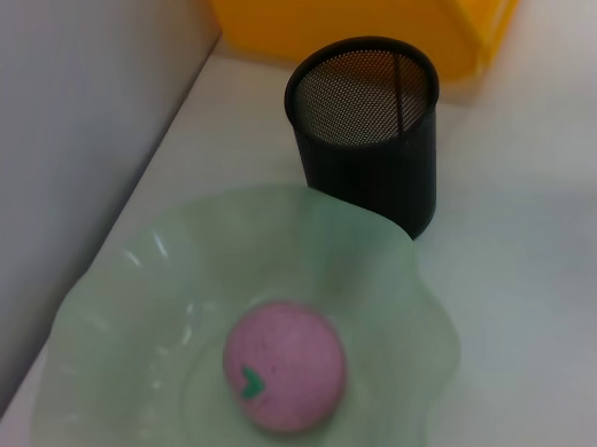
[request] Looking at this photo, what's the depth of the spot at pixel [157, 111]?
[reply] 522 mm
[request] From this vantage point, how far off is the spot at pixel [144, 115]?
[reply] 507 mm
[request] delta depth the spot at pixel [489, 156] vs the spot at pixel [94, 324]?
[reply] 73 mm
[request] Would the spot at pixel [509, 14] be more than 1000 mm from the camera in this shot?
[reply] no
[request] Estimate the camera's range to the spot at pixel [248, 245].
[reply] 424 mm
